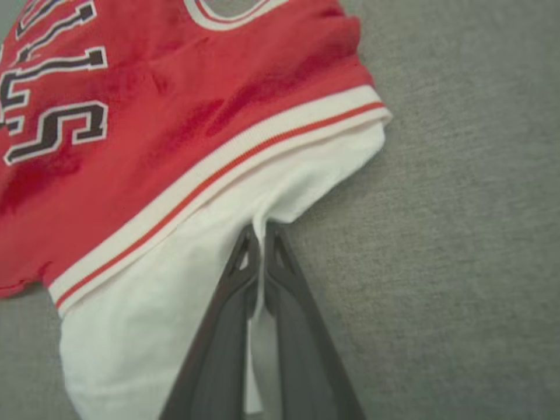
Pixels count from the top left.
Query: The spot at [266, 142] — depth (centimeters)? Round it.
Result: ~11 cm
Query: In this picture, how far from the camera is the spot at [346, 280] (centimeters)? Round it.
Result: ~10 cm
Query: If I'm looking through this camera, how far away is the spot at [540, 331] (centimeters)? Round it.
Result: ~8 cm
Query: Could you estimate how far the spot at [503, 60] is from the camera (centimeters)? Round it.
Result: ~11 cm
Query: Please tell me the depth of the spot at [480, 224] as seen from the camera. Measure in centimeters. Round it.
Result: ~9 cm
